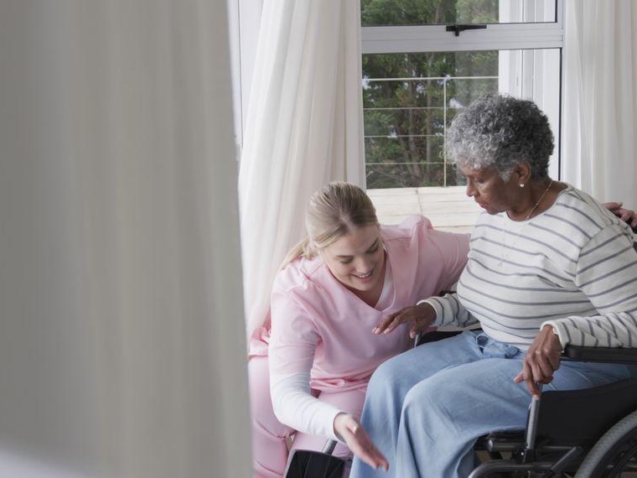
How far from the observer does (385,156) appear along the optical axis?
9.48 feet

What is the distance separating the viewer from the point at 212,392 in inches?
30.2

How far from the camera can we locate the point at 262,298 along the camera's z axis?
227 cm

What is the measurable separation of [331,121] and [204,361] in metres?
1.73

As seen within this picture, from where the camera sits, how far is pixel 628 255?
1607mm

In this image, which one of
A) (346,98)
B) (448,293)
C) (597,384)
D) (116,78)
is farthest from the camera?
(346,98)

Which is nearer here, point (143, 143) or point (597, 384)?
point (143, 143)

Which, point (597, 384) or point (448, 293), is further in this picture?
point (448, 293)

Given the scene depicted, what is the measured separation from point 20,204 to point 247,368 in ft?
0.90

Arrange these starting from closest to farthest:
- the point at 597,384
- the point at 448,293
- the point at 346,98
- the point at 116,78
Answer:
the point at 116,78 → the point at 597,384 → the point at 448,293 → the point at 346,98

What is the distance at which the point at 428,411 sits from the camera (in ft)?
5.25

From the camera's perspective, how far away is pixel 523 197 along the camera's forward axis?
179 centimetres

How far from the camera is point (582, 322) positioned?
155 centimetres

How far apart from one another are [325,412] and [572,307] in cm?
57

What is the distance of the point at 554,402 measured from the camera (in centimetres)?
151

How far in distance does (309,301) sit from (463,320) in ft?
1.32

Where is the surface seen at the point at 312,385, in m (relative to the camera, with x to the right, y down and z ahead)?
(-0.02, 0.37, 2.00)

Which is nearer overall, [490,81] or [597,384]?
[597,384]

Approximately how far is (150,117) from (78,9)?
0.11m

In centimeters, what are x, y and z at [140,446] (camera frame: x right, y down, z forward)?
(-16, 19, 72)

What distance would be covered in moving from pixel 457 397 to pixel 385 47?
60.1 inches

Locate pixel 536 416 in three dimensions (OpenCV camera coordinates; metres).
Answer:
(0.40, 0.33, 1.48)

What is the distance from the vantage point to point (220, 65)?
75 centimetres
